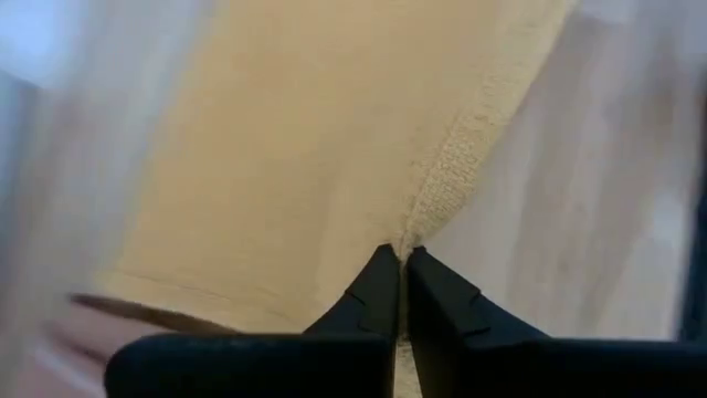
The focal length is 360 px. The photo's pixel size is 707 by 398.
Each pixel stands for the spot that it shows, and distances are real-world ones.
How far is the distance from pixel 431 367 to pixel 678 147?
0.754ft

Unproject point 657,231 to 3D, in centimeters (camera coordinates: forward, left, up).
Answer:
(20.4, -17.4, -1.7)

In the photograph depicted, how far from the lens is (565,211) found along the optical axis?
0.21 meters

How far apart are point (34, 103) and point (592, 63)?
36.1 cm

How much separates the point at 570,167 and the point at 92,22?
32.3cm

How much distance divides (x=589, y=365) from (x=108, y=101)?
28.3 cm

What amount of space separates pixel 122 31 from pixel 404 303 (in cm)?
26.3

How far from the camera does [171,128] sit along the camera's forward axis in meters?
0.23

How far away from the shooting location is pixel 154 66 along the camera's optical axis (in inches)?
9.14

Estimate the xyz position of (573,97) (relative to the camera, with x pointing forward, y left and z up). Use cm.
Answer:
(21.7, -13.3, 6.4)

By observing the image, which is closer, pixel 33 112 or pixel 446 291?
pixel 446 291

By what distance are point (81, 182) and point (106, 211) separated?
27mm

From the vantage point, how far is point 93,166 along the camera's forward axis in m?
0.23

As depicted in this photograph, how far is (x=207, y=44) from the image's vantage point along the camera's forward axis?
231mm

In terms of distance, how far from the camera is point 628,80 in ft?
0.70

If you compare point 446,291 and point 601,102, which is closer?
point 446,291

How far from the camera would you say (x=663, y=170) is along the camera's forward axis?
207 millimetres

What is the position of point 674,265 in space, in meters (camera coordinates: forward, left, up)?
(0.201, -0.181, -0.036)

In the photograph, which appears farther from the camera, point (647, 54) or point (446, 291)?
point (647, 54)

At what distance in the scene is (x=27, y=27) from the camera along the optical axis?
0.24m

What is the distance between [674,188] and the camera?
206 millimetres
